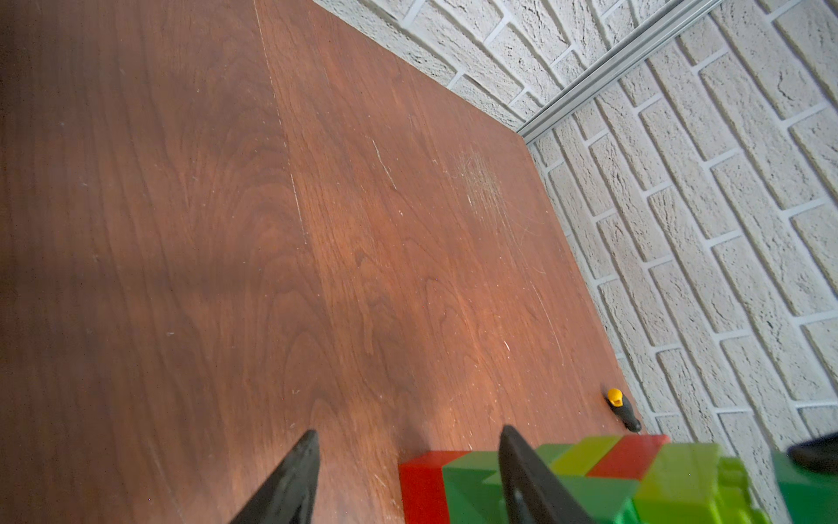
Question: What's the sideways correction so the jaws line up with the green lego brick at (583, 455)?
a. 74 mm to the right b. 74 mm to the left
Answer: a. 74 mm to the right

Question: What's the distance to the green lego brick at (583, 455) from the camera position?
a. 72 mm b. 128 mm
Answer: b. 128 mm

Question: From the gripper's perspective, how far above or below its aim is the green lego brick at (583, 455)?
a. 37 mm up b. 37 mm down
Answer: b. 37 mm down

